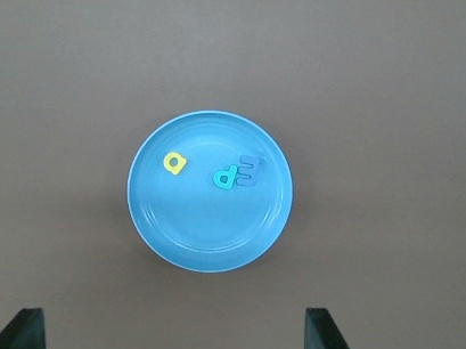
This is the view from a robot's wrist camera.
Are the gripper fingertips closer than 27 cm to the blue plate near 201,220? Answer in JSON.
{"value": false}
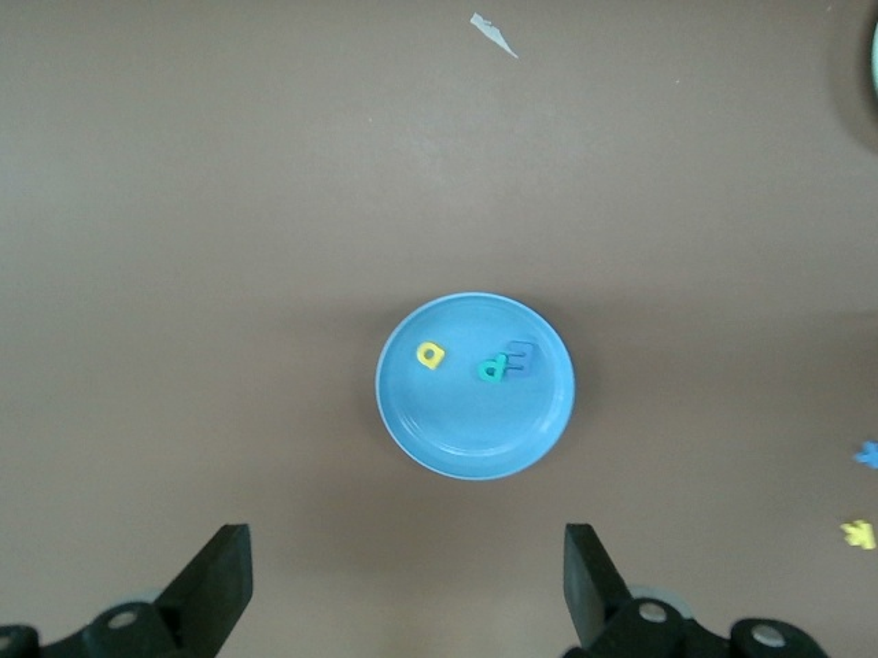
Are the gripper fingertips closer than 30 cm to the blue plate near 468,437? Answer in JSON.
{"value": false}
